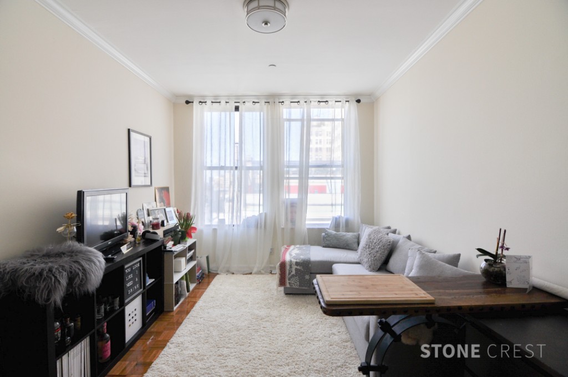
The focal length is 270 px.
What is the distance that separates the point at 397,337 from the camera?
4.19ft

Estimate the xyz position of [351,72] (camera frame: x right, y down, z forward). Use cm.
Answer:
(84, -145, 331)

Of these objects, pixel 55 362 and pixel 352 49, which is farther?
pixel 352 49

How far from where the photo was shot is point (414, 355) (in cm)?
129

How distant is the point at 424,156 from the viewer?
9.01 ft

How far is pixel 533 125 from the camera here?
1.52 meters

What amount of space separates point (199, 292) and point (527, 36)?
3928mm

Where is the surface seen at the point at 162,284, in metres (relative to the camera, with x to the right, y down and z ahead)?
(-1.35, 1.07, 2.95)

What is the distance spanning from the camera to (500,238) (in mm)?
1785

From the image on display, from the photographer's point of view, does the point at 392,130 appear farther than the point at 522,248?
Yes

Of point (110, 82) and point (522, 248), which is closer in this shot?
point (522, 248)

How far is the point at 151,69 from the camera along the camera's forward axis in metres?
3.18

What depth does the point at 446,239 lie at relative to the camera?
238 cm

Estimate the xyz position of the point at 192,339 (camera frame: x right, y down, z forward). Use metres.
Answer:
(-0.83, 1.38, 2.43)

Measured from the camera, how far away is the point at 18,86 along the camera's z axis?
5.72 ft

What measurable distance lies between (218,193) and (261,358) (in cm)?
258

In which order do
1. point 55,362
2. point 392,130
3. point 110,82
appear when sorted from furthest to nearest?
point 392,130 > point 110,82 > point 55,362

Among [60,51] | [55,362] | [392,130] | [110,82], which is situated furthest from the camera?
[392,130]

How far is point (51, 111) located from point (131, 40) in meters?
1.01

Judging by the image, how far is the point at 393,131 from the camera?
354 cm

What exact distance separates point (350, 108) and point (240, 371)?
3669mm

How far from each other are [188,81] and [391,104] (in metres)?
2.77

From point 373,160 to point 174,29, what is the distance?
10.6 ft
